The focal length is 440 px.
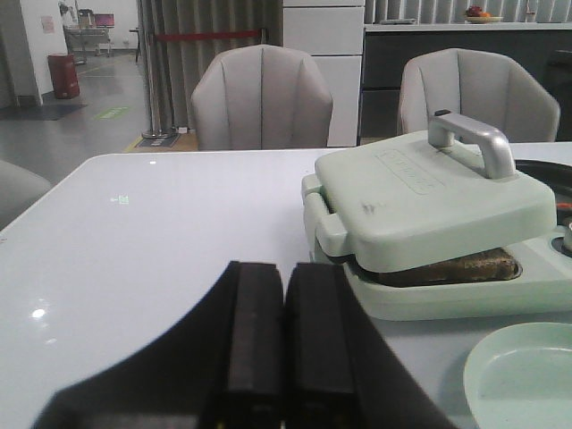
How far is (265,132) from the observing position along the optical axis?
159.8cm

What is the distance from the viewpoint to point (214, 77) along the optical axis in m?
1.48

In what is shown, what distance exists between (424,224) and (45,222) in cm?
51.8

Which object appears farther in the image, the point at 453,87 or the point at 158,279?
the point at 453,87

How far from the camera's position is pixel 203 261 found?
0.51 m

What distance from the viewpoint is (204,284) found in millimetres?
467

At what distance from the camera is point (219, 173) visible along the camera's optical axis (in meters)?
0.80

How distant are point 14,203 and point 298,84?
3.427 feet

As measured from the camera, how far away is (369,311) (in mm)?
368

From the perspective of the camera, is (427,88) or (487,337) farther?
(427,88)

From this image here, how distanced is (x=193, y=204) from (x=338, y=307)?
23.31 inches

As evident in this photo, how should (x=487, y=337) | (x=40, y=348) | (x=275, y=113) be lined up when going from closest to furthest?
(x=487, y=337)
(x=40, y=348)
(x=275, y=113)

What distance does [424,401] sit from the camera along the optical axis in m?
0.07

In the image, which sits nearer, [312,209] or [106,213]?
[312,209]

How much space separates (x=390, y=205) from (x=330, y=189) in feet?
0.31

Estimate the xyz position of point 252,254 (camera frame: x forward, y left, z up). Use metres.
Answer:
(0.526, 0.041, -0.072)

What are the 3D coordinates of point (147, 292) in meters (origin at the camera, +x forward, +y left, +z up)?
(0.454, 0.144, -0.101)

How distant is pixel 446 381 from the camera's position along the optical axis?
340mm

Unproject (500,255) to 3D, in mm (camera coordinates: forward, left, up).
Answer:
(363, -176, -50)

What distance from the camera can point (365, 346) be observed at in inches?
3.23

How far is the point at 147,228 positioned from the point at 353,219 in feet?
1.06

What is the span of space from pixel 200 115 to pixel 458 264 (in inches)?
48.48

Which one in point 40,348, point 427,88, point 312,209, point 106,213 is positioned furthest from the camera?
point 427,88
